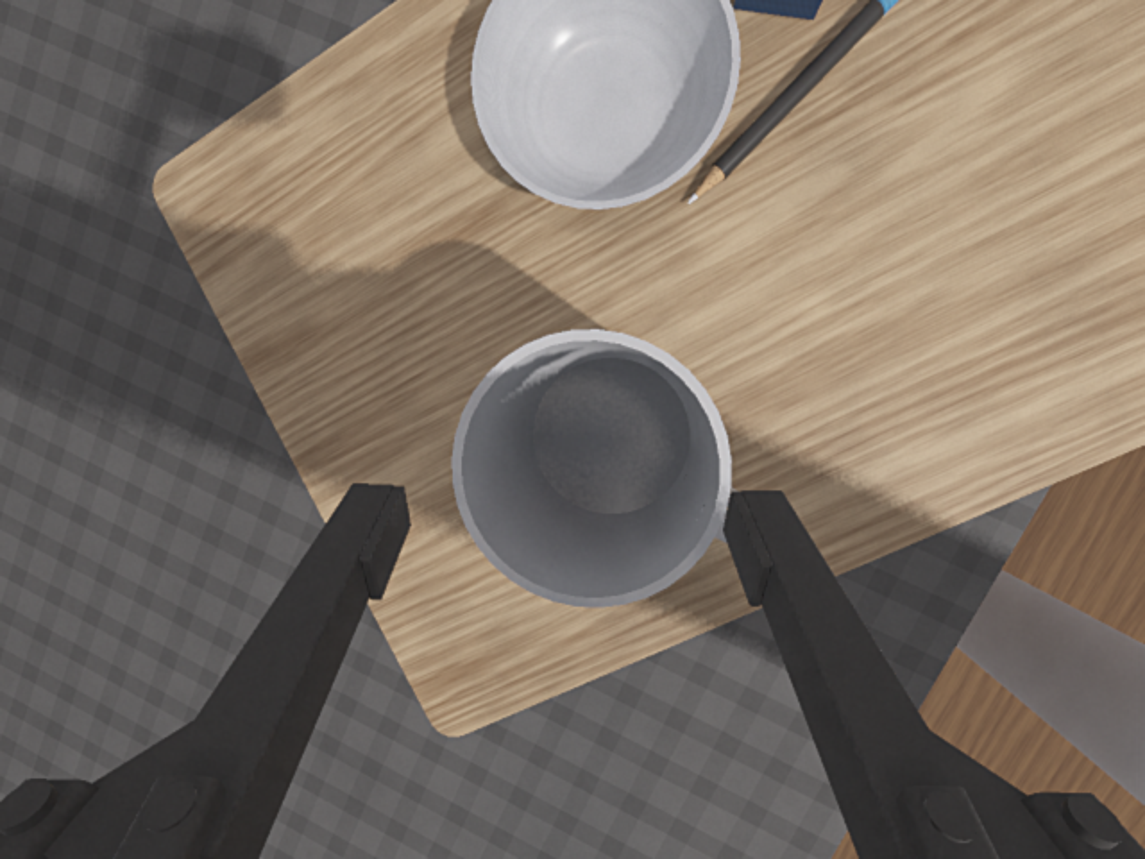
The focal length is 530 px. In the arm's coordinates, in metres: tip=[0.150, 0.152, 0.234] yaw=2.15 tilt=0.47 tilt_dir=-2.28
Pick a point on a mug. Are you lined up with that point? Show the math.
Mug: at (591, 467)
Going straight down, the gripper lands at: (611, 437)
Error right in the image ≈ -0.009 m
Error up in the image ≈ -0.014 m
Image right, in the arm's axes = (cos(yaw), sin(yaw)) = (cos(2.15), sin(2.15)) = (-0.547, 0.837)
Image up, in the arm's axes = (-sin(yaw), cos(yaw)) = (-0.837, -0.547)
Move = error right × image right + error up × image up = -0.009 × (-0.547, 0.837) + (-0.014) × (-0.837, -0.547) = (0.017, 0.000) m
New position = tip + move = (0.150, 0.152) + (0.017, 0.000) = (0.167, 0.152) m
Length of the move = √(0.017² + 0.000²) = 0.017 m
Lined up (within 0.02 m)? 0.017 < 0.02, so yes
